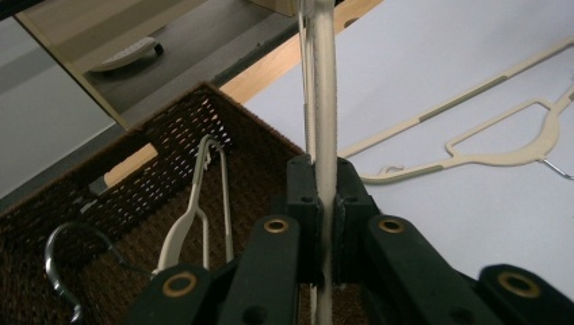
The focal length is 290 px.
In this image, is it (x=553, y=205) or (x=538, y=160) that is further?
(x=538, y=160)

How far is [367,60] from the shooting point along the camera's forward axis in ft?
1.61

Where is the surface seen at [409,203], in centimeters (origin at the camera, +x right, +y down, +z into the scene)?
(14.1, 4.8, 33.4)

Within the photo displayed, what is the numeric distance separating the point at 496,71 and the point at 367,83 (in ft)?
0.60

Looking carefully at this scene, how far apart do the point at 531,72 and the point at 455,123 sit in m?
0.15

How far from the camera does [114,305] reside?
32.1 cm

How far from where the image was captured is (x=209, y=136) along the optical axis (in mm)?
383

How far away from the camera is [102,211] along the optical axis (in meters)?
0.34

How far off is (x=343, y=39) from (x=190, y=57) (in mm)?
1377

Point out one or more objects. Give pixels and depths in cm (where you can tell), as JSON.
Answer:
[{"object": "basket", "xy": [134, 168]}, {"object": "metal hook", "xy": [49, 264], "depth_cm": 30.4}]

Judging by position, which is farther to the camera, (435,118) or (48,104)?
(48,104)

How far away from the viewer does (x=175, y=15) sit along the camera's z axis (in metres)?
1.34

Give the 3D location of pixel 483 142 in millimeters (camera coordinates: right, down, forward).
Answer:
(247, -24, 363)

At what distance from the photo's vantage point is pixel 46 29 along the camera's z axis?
1.06 m

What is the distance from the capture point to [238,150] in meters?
0.42

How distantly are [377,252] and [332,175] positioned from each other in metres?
0.03

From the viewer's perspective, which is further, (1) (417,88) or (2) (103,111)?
(2) (103,111)

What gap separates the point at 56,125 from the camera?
1204 millimetres
